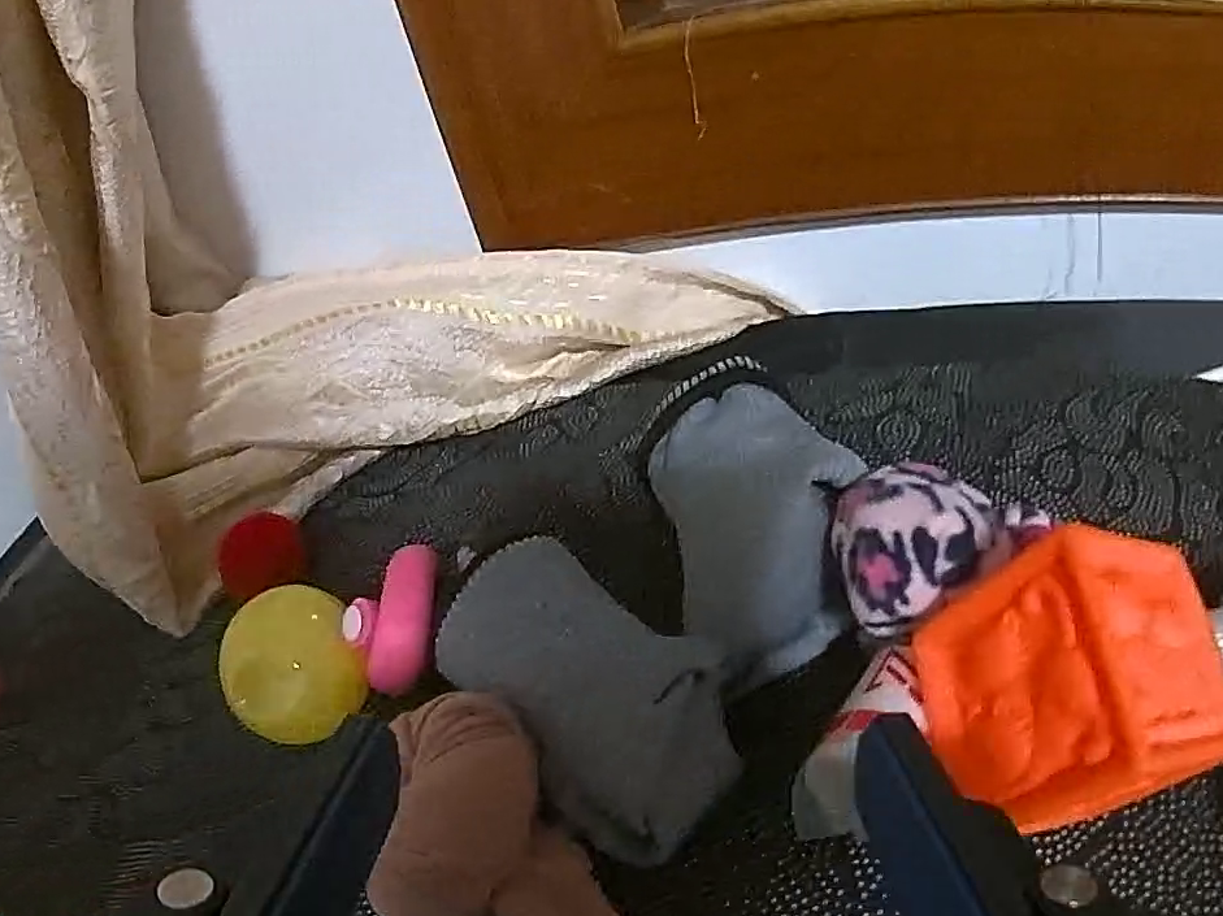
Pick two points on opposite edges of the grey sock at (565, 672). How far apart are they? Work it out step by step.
Physical span ~ 9.1 cm
Opposite edges: (462, 588), (718, 798)
Span in the image = sqrt((718 - 462)**2 + (798 - 588)**2) = 331 px
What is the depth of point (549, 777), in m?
0.192
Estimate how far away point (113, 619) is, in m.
0.358
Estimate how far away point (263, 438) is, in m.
0.365
